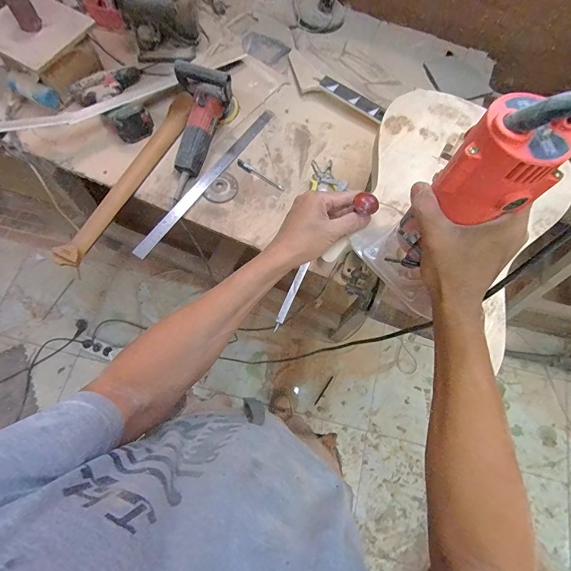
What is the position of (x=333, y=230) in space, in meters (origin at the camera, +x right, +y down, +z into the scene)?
(0.058, -0.067, 0.412)

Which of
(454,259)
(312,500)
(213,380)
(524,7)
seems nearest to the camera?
(454,259)

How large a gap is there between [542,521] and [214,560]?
1.602 m

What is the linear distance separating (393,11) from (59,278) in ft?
5.155

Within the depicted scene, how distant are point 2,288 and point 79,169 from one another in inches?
37.25

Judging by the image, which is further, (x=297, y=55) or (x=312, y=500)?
(x=297, y=55)

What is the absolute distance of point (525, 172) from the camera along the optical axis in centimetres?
23.1

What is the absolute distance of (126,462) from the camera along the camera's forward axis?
0.954 feet

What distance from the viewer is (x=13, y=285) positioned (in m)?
1.402

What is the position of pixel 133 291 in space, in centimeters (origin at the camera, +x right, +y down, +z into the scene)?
(-65.5, 2.7, 144.2)

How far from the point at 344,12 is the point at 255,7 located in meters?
0.272

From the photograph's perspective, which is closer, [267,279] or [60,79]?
[267,279]

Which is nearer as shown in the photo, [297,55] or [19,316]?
[297,55]

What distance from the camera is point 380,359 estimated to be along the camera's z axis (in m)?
1.398

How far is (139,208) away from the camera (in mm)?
1445

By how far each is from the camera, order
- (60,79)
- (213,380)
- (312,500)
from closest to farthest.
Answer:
(312,500) → (60,79) → (213,380)

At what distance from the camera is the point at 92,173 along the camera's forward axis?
81.8cm

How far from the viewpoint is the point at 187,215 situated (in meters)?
0.782

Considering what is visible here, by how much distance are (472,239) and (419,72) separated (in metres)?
0.948

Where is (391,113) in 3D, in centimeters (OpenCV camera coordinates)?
(16.6, -27.1, 53.0)

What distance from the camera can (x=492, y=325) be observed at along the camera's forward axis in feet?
1.388

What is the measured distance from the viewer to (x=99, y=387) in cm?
32.3

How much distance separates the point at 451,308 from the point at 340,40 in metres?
1.027
